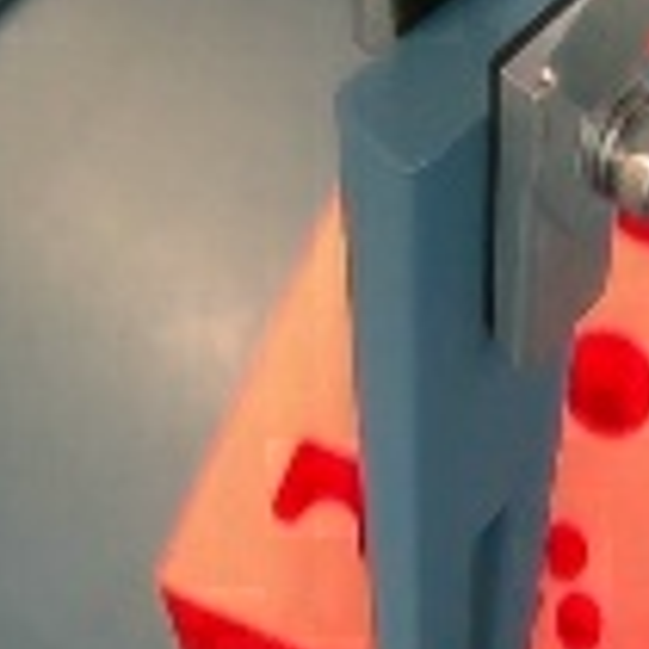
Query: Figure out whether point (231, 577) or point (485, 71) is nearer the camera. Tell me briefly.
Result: Point (485, 71), I think.
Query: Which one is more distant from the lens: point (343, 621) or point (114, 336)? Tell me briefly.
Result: Point (114, 336), by depth.
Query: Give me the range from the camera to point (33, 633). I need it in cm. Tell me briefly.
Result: Roughly 36.9 centimetres.
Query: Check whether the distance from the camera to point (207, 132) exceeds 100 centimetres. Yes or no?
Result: No
